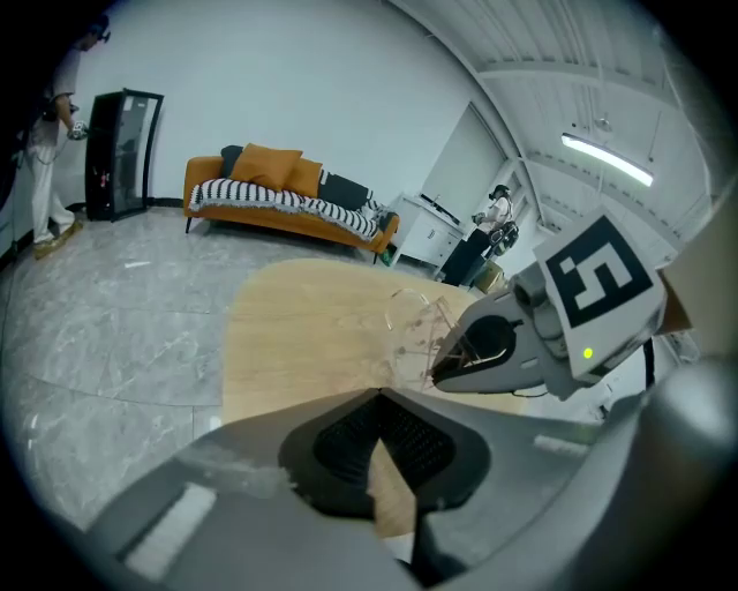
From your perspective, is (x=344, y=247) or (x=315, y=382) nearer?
(x=315, y=382)

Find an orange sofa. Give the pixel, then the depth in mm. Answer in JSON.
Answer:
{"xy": [288, 197], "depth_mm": 1064}

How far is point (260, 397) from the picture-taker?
137mm

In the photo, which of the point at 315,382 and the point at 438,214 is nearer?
the point at 315,382

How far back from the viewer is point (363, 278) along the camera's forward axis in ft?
1.301

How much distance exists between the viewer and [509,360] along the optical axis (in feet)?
0.355

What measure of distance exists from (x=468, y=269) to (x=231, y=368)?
2.540m

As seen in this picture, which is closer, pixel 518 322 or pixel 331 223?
pixel 518 322

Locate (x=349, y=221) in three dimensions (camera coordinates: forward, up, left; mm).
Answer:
(1311, 624, 188)

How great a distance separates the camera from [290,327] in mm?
216

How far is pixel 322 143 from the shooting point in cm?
128.1

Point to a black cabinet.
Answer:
[121, 149]

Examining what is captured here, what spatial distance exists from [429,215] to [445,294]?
1.557m

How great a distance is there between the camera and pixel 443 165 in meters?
1.962

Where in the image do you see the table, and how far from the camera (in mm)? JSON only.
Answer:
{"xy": [301, 335], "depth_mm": 215}

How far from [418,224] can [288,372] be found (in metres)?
1.952

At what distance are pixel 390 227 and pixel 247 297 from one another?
1465mm

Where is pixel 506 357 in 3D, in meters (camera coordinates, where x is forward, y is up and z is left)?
(0.112, -0.045, -0.103)

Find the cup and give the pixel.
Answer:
(416,328)

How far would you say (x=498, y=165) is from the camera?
2.243 meters

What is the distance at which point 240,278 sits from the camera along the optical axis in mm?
824
